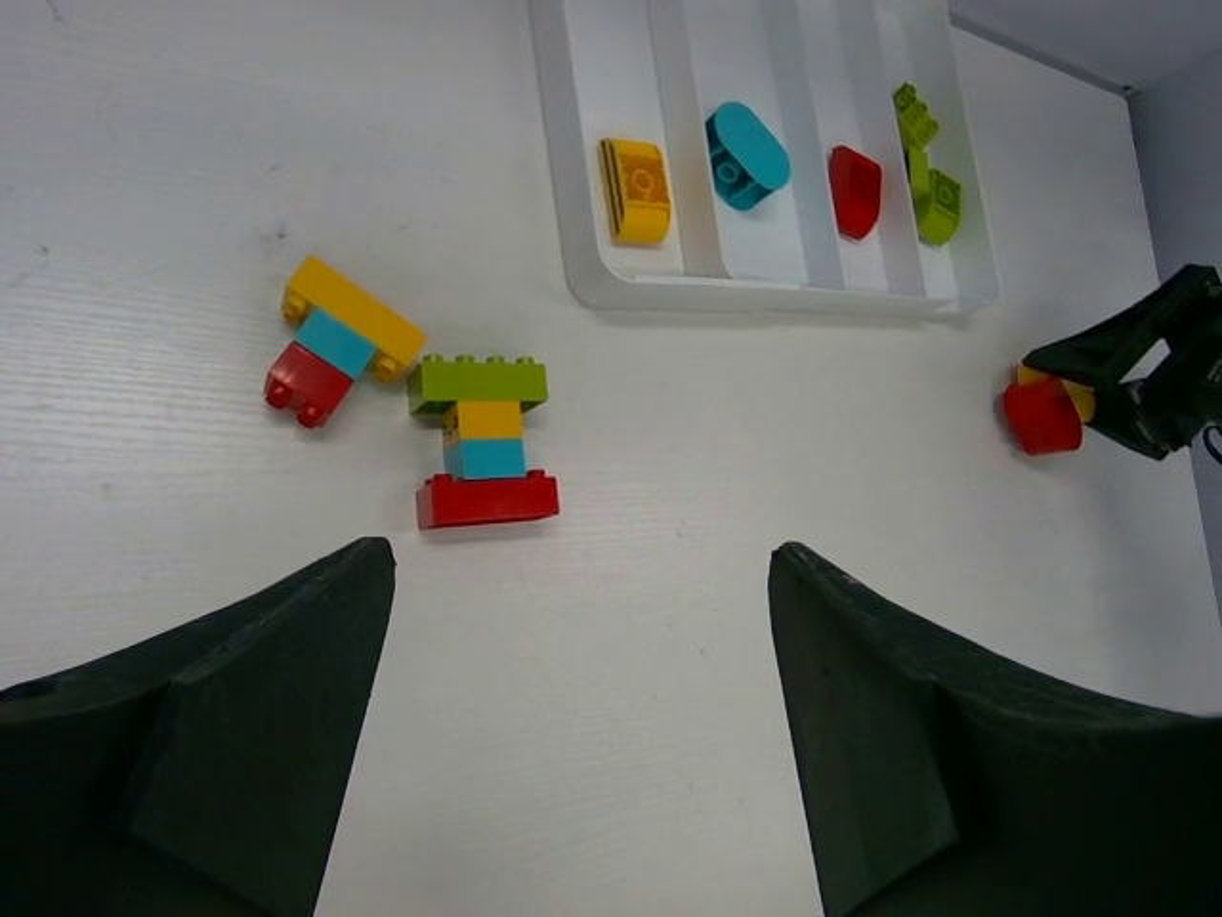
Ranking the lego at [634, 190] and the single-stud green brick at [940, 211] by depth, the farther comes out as the single-stud green brick.
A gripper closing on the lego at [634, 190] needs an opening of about thirty-seven millimetres.
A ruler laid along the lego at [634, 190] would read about fifty-nine millimetres.
